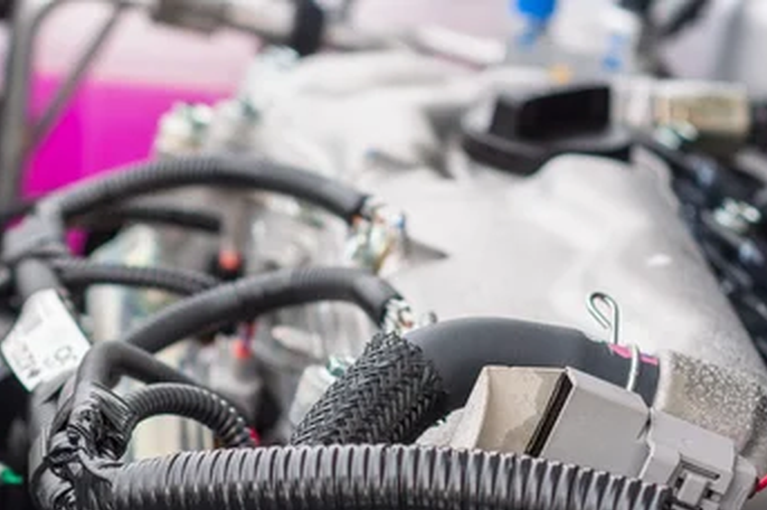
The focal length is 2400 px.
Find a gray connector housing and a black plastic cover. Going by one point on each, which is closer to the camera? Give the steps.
Gray connector housing: at (613, 439), depth ≈ 73.9 cm
Black plastic cover: at (544, 128), depth ≈ 107.6 cm
Comparison: 73.9 < 107.6
Closer to the camera: gray connector housing
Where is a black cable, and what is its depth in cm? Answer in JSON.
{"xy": [387, 499], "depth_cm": 68.8}
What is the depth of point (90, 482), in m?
0.727
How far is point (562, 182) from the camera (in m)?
0.989
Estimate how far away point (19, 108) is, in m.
1.391
